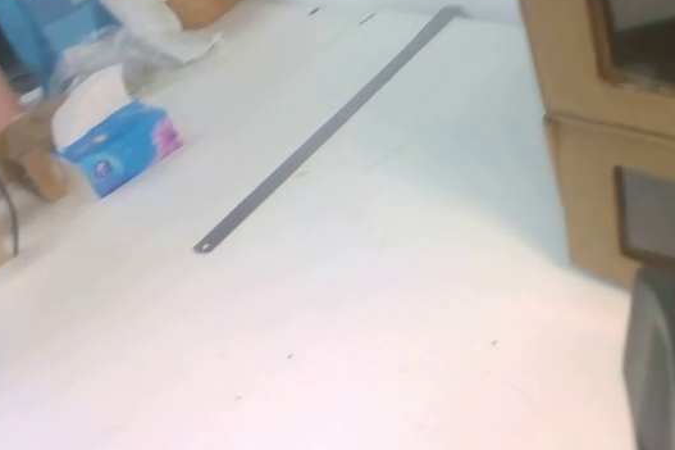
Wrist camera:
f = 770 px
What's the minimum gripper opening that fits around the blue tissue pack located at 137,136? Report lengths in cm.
8.1 cm.

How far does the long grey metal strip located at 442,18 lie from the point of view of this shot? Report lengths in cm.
112.3 cm.

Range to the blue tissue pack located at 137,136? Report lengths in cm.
99.9 cm.

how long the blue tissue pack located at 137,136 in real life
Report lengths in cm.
12.8 cm.

